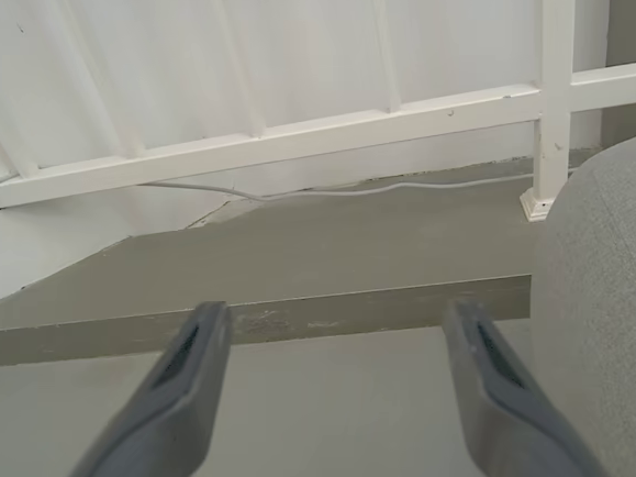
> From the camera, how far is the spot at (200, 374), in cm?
9 cm
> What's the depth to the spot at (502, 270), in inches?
27 in
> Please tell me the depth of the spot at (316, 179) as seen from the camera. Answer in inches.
39 in
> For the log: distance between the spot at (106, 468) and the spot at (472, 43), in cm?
92 cm
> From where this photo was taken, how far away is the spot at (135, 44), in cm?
93 cm
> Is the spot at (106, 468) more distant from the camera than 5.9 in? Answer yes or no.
no
